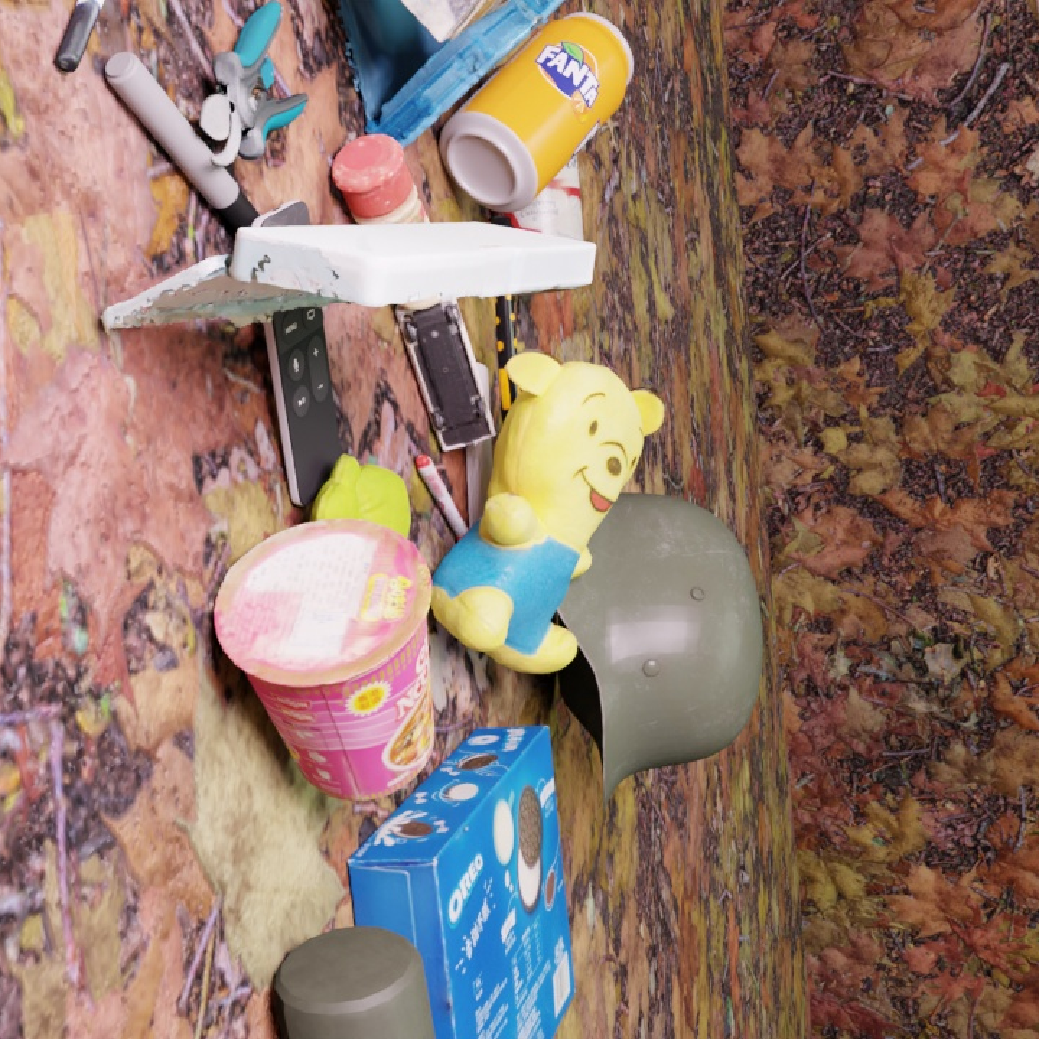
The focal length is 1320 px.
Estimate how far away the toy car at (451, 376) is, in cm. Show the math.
Opposite edges: (427, 306), (473, 446)
True span ~ 9.4 cm
Span in the image = sqrt((473 - 427)**2 + (446 - 306)**2) = 147 px
Distance from the camera = focal length * true span / span in the image = 1320 * 9.4 / 147 = 84.4 cm
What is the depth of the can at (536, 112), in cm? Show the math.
Opposite edges: (620, 31), (462, 189)
True span ~ 15.4 cm
Span in the image = sqrt((620 - 462)**2 + (189 - 31)**2) = 223 px
Distance from the camera = focal length * true span / span in the image = 1320 * 15.4 / 223 = 91.2 cm
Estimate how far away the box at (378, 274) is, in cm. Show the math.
Opposite edges: (114, 305), (593, 280)
True span ~ 20.1 cm
Span in the image = sqrt((593 - 114)**2 + (305 - 280)**2) = 480 px
Distance from the camera = focal length * true span / span in the image = 1320 * 20.1 / 480 = 55.3 cm
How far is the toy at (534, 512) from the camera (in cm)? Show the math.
Opposite edges: (595, 363), (487, 655)
True span ~ 20.2 cm
Span in the image = sqrt((595 - 487)**2 + (655 - 363)**2) = 311 px
Distance from the camera = focal length * true span / span in the image = 1320 * 20.2 / 311 = 85.7 cm
